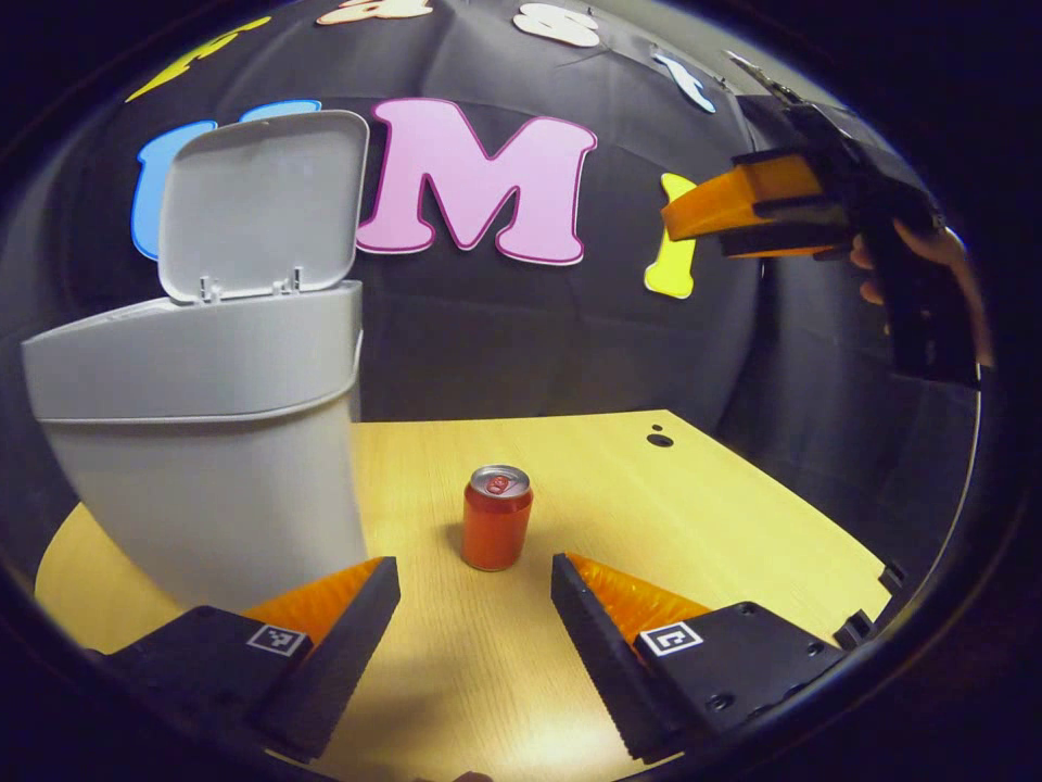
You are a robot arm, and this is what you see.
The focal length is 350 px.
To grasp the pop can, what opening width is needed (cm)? About 5.9 centimetres
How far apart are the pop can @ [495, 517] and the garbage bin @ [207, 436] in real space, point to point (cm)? About 24.6 centimetres
